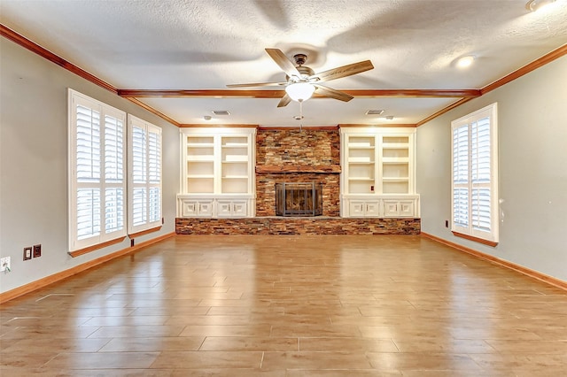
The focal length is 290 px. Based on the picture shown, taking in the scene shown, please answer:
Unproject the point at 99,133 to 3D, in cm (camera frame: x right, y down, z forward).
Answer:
(-246, -74, 388)

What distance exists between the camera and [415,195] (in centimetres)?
652

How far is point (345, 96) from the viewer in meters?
3.65

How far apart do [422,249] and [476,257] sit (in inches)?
32.8

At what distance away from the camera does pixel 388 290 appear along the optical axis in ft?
9.58

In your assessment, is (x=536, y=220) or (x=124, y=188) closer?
(x=536, y=220)

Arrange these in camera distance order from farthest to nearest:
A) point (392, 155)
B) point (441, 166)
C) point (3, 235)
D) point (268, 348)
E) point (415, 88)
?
point (392, 155)
point (441, 166)
point (415, 88)
point (3, 235)
point (268, 348)

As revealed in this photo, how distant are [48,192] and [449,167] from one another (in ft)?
19.2

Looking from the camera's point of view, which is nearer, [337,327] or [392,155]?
[337,327]

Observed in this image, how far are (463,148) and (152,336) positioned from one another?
4908 mm

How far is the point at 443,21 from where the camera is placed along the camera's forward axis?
2535mm

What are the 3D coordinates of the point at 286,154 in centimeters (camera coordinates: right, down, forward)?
(7, -82, 697)

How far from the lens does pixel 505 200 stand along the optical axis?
12.5ft

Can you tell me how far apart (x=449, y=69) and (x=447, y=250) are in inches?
112

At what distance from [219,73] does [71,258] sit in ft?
9.42

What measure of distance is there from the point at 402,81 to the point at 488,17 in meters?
1.51

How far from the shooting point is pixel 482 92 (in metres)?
4.24

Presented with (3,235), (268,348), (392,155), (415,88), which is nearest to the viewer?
(268,348)

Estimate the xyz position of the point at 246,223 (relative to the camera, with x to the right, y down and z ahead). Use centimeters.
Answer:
(-83, 79, 652)

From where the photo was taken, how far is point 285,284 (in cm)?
311

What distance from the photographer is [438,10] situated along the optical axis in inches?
93.4

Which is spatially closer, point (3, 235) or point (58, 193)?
point (3, 235)

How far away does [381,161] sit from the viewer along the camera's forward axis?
6680 mm
